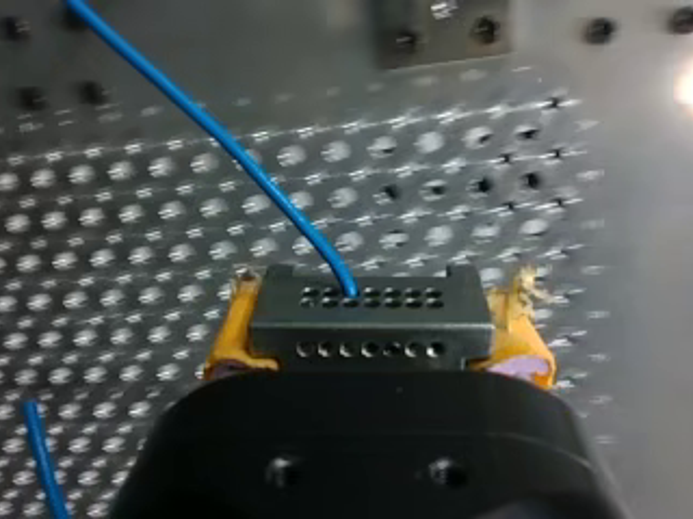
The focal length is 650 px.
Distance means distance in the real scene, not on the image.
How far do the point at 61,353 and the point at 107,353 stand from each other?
2.5cm

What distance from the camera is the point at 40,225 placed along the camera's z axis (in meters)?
0.318

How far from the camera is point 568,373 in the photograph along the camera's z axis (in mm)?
285

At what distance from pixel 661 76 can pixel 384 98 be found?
0.354 feet

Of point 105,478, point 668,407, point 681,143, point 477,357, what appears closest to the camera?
point 477,357

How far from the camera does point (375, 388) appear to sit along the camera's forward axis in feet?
0.286

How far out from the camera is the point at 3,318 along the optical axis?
33.7 centimetres

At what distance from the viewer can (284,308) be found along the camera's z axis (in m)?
0.121

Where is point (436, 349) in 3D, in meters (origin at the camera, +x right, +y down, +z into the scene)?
(0.017, 0.017, 0.118)

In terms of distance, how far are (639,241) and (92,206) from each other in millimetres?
245

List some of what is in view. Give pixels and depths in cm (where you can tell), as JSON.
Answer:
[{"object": "perforated counter", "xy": [74, 269], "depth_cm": 32.1}, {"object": "small bolted plate", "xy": [442, 27], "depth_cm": 25.4}, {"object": "blue cable", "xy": [226, 135]}, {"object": "black connector", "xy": [367, 336], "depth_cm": 11.5}]

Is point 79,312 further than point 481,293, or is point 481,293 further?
point 79,312

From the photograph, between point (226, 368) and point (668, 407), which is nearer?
point (226, 368)

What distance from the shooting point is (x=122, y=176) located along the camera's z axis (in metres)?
0.302

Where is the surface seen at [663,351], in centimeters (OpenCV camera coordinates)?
(13.6, 3.9, 27.4)

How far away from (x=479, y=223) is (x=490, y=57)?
68mm

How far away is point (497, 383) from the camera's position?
0.087m

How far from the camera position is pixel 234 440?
7.9 cm
